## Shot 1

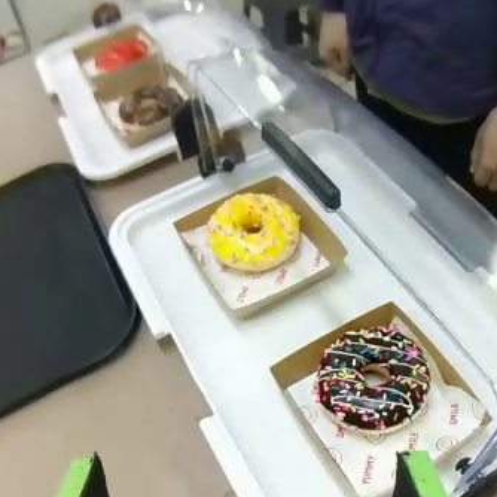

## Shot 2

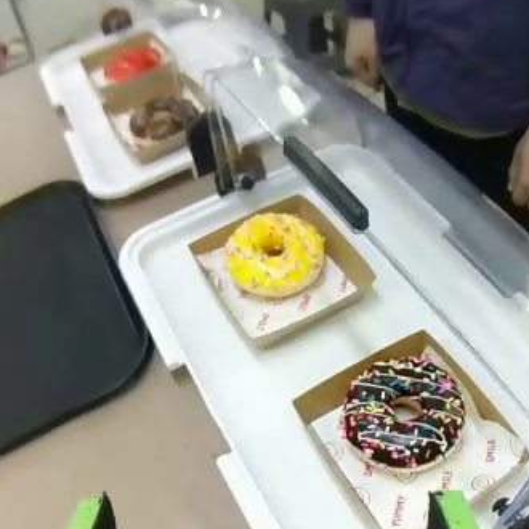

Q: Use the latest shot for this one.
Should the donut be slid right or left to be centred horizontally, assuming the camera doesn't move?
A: left
